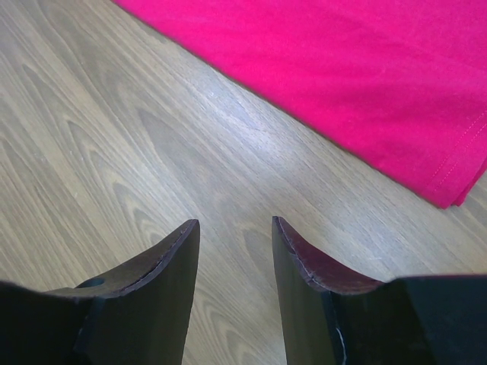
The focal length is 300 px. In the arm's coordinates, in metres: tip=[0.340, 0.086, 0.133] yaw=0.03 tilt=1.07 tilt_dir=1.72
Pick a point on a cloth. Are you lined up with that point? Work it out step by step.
Cloth: at (384, 75)
Spot straight below the gripper: (266, 229)
Error right in the picture ≈ 0.100 m
Error up in the picture ≈ 0.118 m
Picture right, in the arm's axes = (cos(yaw), sin(yaw)) = (cos(0.03), sin(0.03)) = (1.000, 0.030)
Picture up, in the arm's axes = (-sin(yaw), cos(yaw)) = (-0.030, 1.000)
Move = error right × picture right + error up × picture up = 0.100 × (1.000, 0.030) + 0.118 × (-0.030, 1.000) = (0.096, 0.121) m
Goal = tip + move = (0.340, 0.086) + (0.096, 0.121) = (0.436, 0.207) m
Distance to move = √(0.096² + 0.121²) = 0.154 m
Lined up (within 0.02 m)? 0.154 ≥ 0.02, so no
